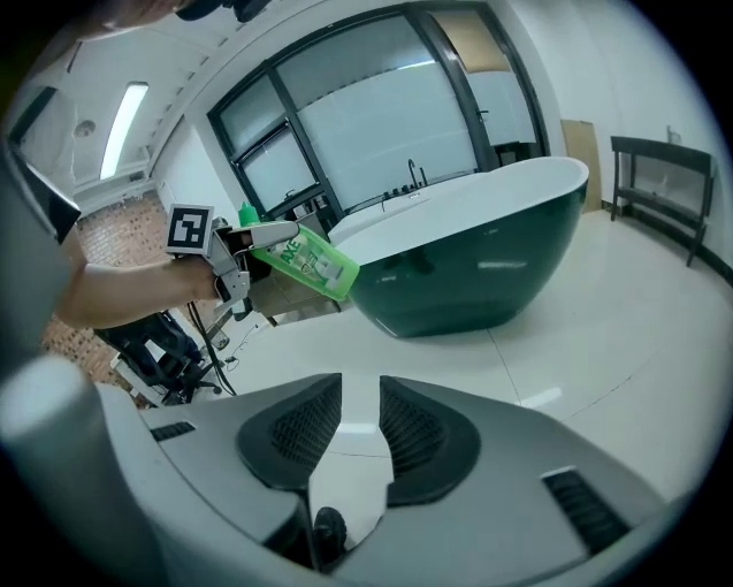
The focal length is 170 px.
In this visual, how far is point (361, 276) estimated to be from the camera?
616 millimetres

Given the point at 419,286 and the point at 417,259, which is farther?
the point at 419,286

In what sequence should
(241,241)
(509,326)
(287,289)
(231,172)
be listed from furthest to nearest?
(231,172)
(287,289)
(509,326)
(241,241)

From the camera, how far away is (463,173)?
1.39 meters

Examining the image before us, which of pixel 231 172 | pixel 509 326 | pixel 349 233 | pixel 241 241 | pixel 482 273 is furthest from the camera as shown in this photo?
pixel 231 172

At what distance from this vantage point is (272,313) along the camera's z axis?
1408mm

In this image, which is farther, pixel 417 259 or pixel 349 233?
pixel 349 233

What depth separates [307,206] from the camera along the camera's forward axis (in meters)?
1.71

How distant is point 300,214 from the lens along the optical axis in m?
1.23

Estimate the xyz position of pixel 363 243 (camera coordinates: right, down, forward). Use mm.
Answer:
(-20, -294, 996)

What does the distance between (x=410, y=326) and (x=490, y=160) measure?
1821 mm

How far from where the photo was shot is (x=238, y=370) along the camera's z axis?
1162 millimetres

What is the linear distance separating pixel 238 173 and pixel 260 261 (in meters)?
2.19

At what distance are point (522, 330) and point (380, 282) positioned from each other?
2.286ft

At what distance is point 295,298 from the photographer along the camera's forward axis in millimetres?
1275

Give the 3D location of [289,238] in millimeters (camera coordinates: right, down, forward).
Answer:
(-118, -84, 246)

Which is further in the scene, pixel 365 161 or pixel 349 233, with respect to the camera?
pixel 365 161

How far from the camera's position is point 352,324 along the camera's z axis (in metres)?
1.14

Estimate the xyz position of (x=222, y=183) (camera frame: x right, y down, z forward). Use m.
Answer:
(-1.511, -1.154, 1.319)

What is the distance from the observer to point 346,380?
0.81 metres

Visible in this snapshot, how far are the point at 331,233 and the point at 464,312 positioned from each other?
0.96 metres

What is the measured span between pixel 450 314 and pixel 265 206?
2.16m

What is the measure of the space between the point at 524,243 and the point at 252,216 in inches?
26.63
